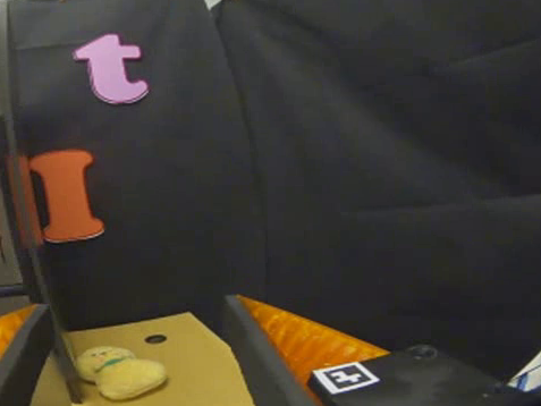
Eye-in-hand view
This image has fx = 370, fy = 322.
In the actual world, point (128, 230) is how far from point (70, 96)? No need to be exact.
17 inches
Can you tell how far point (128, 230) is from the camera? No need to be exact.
36 inches
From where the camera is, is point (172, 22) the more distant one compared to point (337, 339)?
Yes
